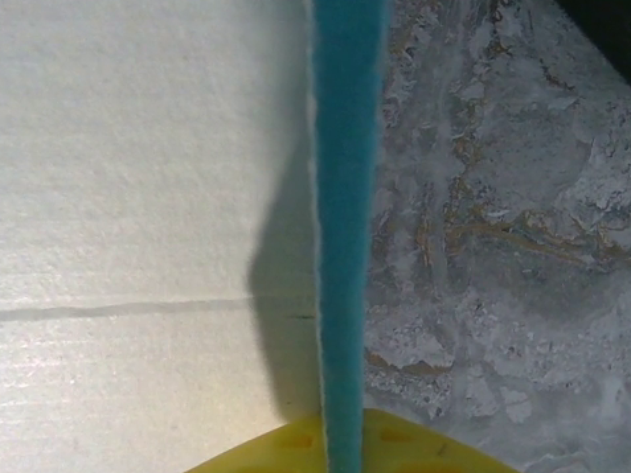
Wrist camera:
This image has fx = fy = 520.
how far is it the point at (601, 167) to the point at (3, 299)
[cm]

23.1

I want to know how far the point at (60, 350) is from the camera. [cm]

15.9

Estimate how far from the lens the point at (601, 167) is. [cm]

21.8

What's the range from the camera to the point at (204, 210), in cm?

16.3

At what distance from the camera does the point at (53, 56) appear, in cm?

15.8

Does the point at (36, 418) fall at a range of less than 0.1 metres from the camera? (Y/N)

N

